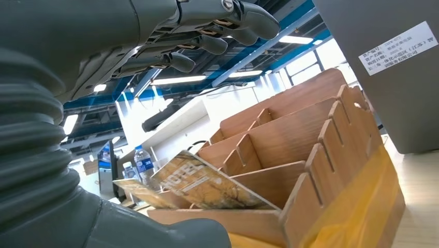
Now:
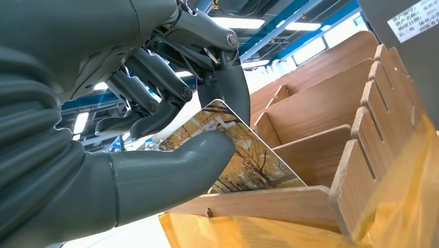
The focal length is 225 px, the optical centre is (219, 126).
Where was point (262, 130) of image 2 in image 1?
[243, 151]
